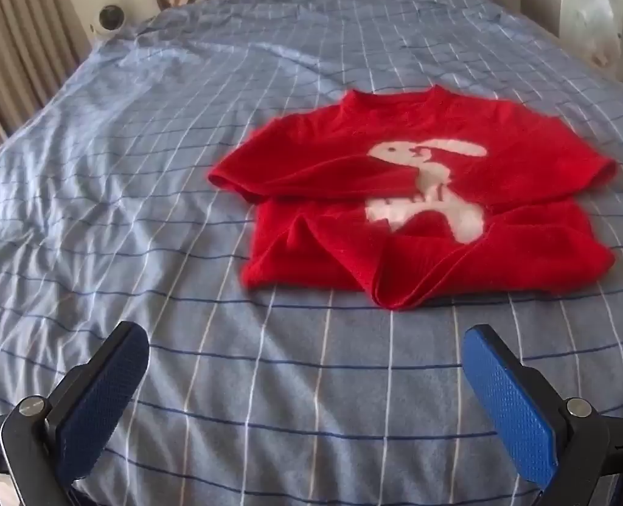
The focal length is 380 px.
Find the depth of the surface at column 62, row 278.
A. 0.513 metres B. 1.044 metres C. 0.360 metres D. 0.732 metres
C. 0.360 metres
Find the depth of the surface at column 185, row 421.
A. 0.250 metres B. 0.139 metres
A. 0.250 metres
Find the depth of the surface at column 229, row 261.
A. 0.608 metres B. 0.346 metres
B. 0.346 metres
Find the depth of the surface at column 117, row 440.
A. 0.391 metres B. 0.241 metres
B. 0.241 metres
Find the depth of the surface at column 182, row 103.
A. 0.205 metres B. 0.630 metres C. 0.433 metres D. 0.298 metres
B. 0.630 metres
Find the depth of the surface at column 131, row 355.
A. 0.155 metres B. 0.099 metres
B. 0.099 metres
